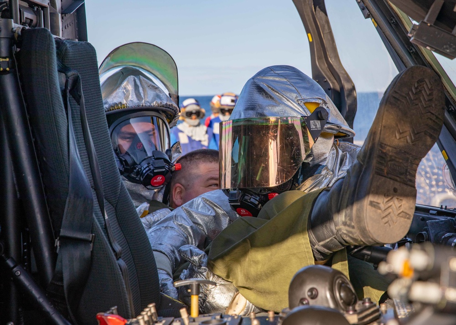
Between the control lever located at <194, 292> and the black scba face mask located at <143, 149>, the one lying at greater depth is the black scba face mask.
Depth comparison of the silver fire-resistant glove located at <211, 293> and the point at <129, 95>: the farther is the point at <129, 95>.
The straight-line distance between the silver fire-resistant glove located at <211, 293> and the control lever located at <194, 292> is 0.3 metres.
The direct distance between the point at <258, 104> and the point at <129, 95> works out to 0.6 metres.
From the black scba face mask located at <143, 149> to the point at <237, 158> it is 0.5 metres.
